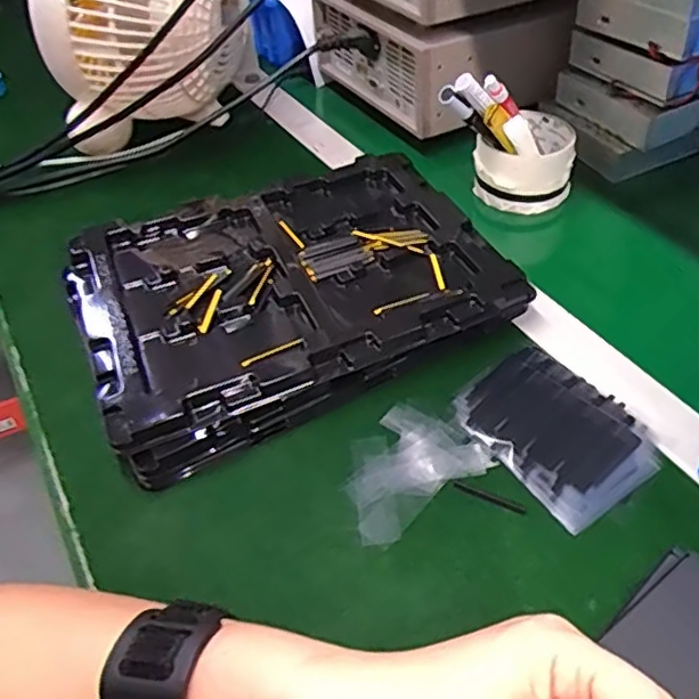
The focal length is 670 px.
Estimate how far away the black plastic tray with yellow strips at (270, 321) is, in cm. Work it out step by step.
Edge pixels: (115, 455), (511, 261)
Physical size ≈ 30.4 cm
Apparent size = √((511 - 115)² + (455 - 261)²) = 441 px
Distance = focal length · physical size / apparent size = 670 · 30.4 / 441 = 46.2 cm
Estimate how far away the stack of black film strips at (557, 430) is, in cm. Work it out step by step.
Edge pixels: (493, 368), (625, 499)
Physical size ≈ 11.1 cm
Apparent size = √((625 - 493)² + (499 - 368)²) = 186 px
Distance = focal length · physical size / apparent size = 670 · 11.1 / 186 = 40.0 cm
